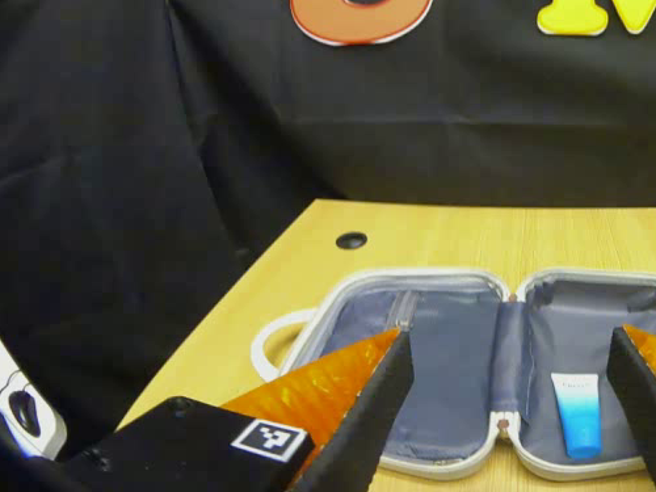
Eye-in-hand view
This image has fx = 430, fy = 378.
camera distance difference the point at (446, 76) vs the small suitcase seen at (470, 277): 12.0 centimeters.
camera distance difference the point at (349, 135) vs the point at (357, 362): 53.5 centimeters.
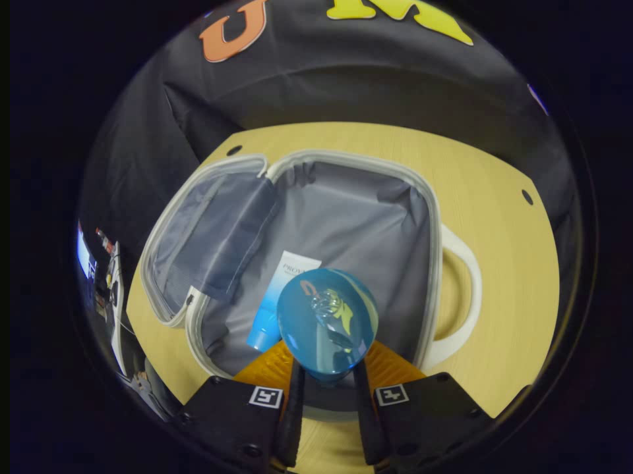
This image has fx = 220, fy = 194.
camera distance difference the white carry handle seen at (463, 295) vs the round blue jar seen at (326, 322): 16.3 centimeters.
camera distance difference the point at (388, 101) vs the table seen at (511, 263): 25.3 centimeters.
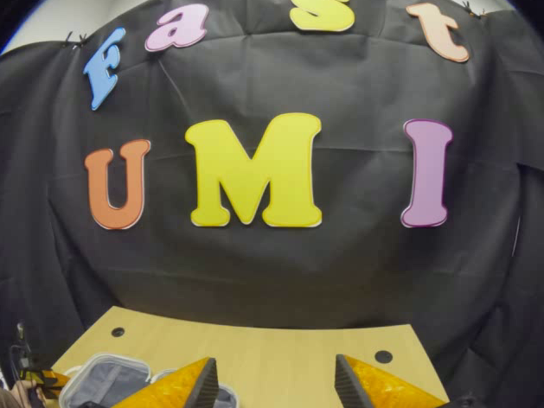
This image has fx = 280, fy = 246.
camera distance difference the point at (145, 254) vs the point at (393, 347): 17.8 centimeters.
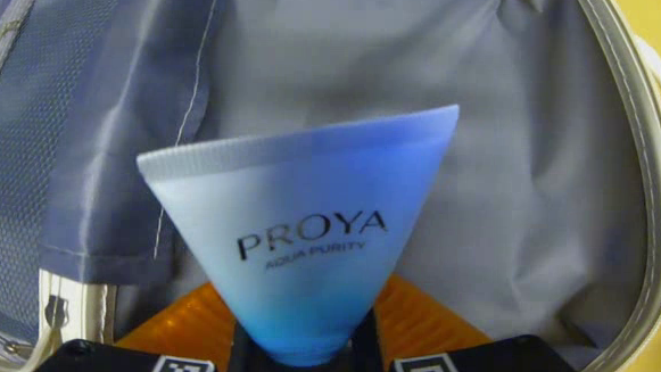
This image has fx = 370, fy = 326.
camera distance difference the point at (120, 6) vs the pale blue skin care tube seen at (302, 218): 3.3 centimeters.
